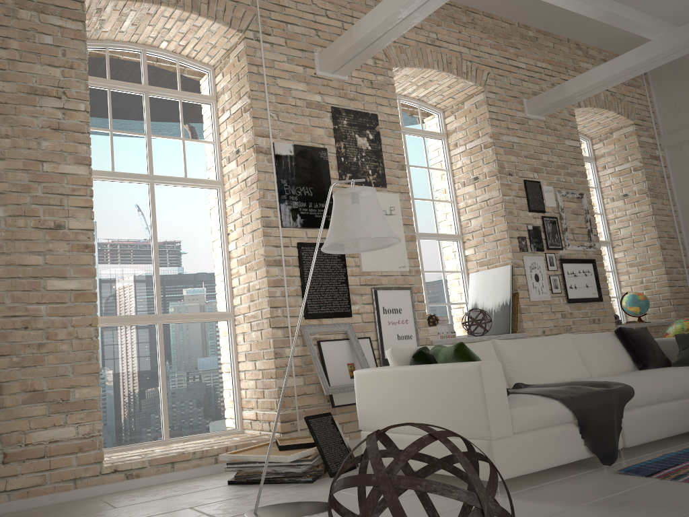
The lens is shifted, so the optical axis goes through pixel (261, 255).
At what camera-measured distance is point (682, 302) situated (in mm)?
8349

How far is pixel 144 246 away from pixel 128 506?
2349 millimetres

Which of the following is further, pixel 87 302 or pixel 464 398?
pixel 87 302

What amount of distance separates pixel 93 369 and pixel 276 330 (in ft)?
5.07

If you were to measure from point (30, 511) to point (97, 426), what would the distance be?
2.16 ft

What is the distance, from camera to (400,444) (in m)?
3.63

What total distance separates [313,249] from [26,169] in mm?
2455

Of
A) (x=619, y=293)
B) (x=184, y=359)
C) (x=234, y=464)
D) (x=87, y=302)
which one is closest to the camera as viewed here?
(x=234, y=464)

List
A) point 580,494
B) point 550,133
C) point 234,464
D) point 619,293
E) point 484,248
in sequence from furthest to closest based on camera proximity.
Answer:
point 619,293, point 550,133, point 484,248, point 234,464, point 580,494

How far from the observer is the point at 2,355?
393 cm

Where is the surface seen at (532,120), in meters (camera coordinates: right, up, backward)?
(3.35, 1.67, -7.43)

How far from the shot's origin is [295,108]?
220 inches

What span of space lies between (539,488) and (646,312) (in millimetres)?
6705

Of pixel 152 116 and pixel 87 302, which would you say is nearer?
pixel 87 302

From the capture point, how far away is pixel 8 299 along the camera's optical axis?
4.02 m

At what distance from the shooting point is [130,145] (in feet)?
17.8

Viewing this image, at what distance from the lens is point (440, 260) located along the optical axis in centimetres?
713

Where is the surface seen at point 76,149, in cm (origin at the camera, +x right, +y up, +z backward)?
(-138, 79, -446)

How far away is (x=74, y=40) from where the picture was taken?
4.63 m

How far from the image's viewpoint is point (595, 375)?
4.77 metres

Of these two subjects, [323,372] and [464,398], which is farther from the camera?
[323,372]

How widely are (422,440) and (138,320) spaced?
12.1 ft

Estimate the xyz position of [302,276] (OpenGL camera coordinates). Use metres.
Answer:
(0.35, -0.18, -5.22)
